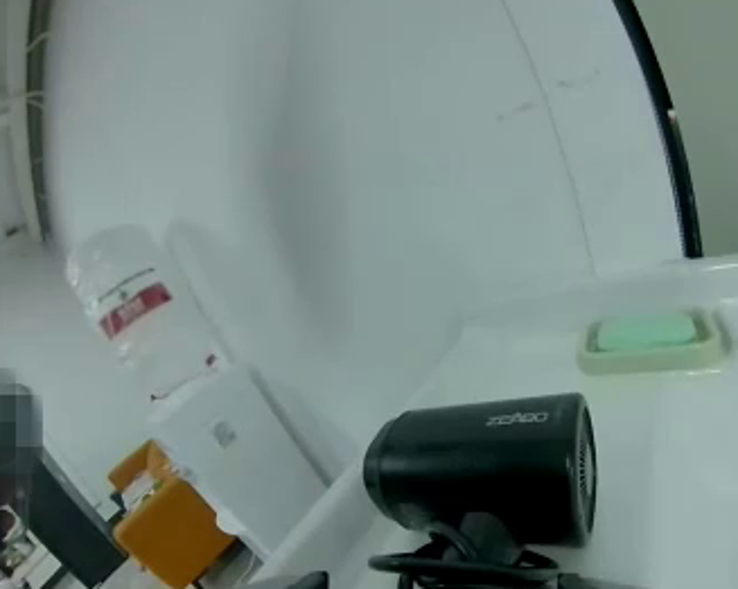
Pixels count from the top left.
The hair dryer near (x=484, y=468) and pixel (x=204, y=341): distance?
101.9 cm.
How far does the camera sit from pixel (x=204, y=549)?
110.2 cm.
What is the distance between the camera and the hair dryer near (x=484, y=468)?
12.8 cm.
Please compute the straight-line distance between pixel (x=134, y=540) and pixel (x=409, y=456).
148.9 cm.
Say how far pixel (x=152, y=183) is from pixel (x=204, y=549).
131.6 cm.
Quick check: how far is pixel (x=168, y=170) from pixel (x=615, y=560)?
109.4 cm.
